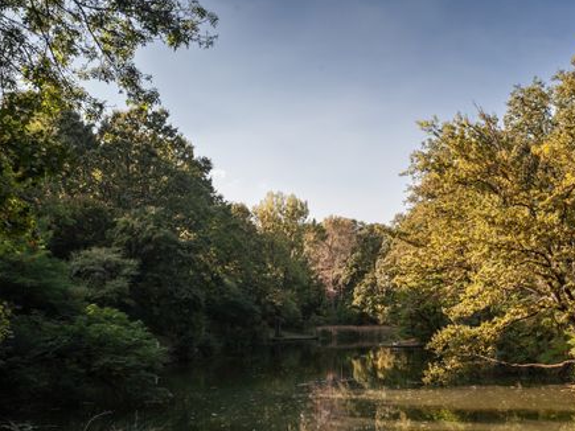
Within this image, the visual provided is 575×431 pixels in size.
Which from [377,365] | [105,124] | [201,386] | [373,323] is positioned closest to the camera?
[201,386]

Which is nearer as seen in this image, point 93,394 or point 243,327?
point 93,394

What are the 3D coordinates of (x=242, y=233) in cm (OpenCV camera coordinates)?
(-391, 163, 4825)

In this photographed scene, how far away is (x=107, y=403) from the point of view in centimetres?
1673

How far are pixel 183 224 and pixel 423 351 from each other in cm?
1784

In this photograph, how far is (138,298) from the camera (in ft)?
92.2

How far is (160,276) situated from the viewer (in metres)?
27.8

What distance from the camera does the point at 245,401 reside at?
1793 centimetres

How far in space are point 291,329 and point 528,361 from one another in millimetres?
36284

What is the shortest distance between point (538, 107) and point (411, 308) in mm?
12999

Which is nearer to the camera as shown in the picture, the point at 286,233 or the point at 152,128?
the point at 152,128

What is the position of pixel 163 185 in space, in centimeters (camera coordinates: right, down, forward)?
(-780, -184, 3504)

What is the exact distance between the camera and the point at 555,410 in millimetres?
14949

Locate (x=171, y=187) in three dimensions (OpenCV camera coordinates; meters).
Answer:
(-7.35, -1.77, 35.25)

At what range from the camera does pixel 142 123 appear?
3519 centimetres

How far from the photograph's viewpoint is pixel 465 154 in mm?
13536

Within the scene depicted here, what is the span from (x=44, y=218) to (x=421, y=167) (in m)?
12.5

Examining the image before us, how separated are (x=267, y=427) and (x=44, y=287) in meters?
7.92

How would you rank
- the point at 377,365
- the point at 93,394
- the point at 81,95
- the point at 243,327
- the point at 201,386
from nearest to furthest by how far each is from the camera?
the point at 81,95
the point at 93,394
the point at 201,386
the point at 377,365
the point at 243,327

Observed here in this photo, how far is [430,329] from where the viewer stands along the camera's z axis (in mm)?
34013

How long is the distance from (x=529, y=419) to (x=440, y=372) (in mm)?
2631

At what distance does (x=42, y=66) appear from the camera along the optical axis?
797cm

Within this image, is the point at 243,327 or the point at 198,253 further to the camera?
the point at 243,327
